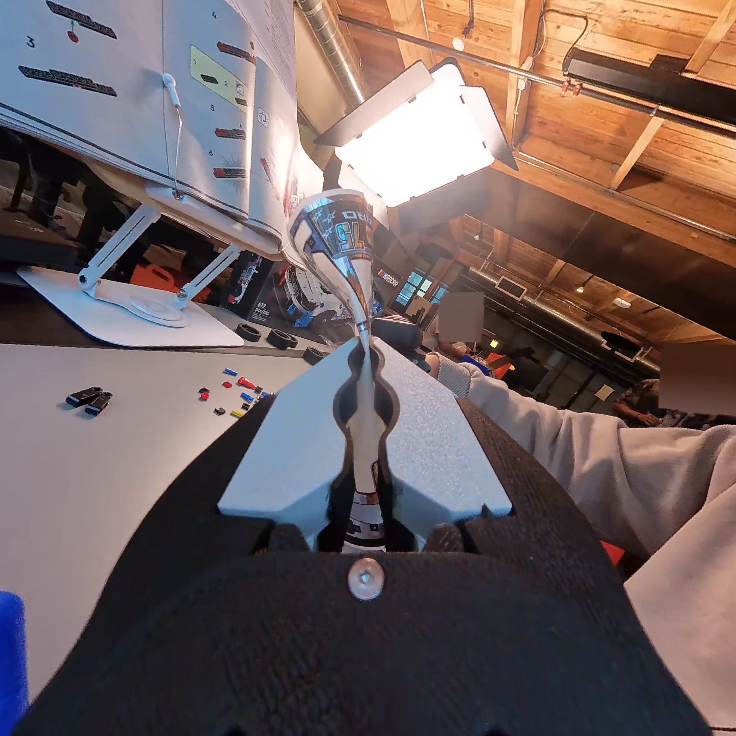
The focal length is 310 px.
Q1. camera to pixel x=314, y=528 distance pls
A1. 7.1 cm.

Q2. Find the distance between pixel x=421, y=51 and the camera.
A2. 331.6 cm.

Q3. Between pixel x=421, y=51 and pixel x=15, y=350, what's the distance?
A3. 465.2 cm.

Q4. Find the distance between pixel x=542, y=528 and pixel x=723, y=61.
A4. 381.7 cm.

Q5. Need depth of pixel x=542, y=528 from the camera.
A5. 6.1 cm.

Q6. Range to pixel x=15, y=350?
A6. 24.2 cm.

